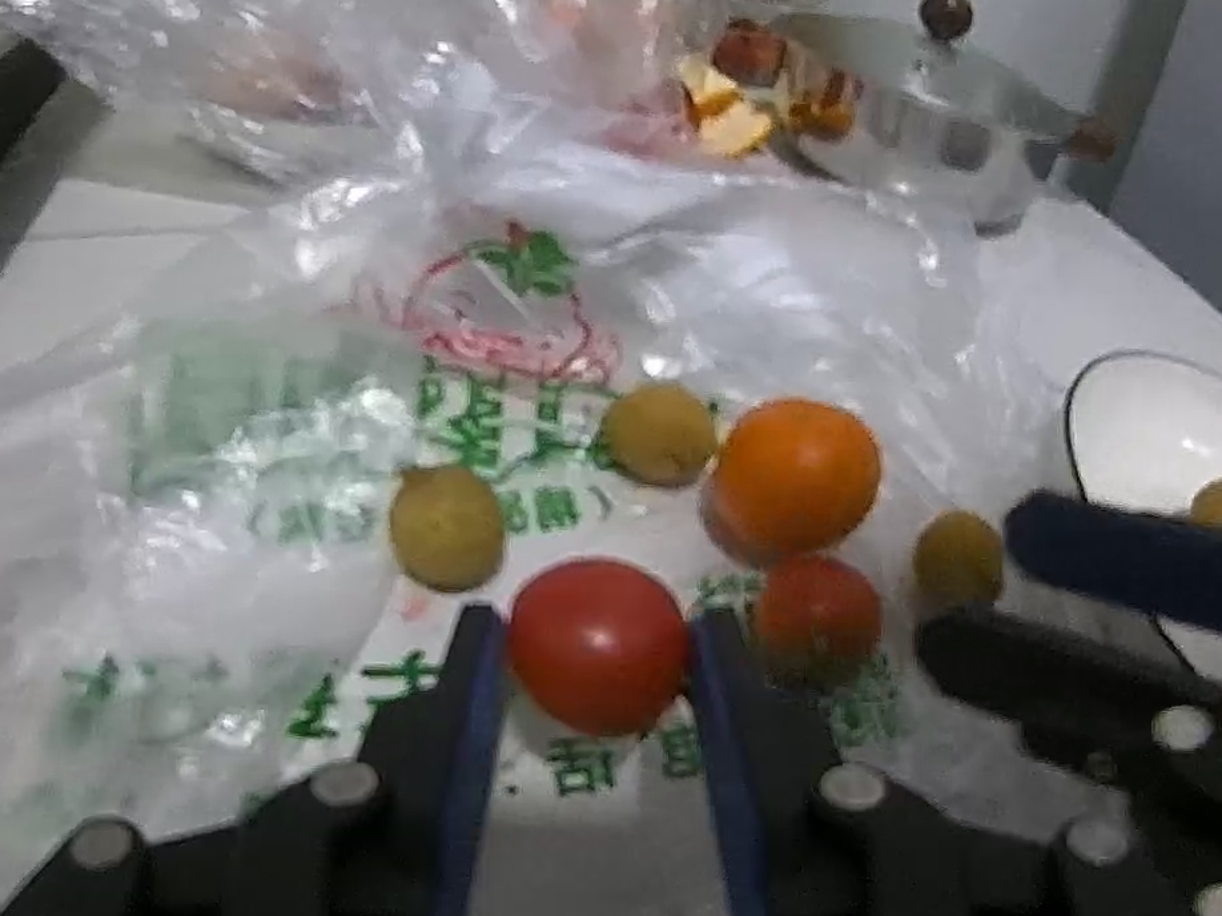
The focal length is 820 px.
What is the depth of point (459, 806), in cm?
8.0
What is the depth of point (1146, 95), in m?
0.76
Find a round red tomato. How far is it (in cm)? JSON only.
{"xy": [599, 646], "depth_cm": 11.0}
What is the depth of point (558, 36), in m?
0.26
